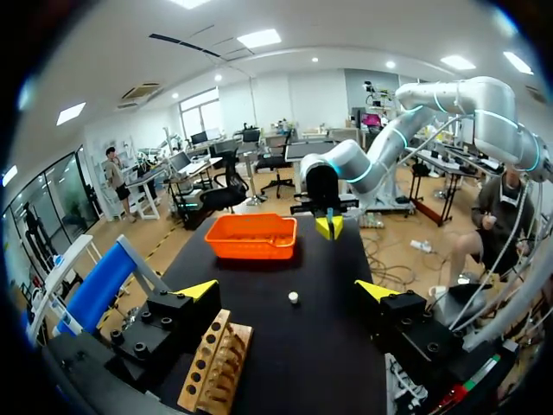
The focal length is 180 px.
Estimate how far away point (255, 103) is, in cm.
441.4
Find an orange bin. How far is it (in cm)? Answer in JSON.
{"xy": [260, 235], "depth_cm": 67.5}
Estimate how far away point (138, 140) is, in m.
3.456
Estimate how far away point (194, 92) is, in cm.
410.9
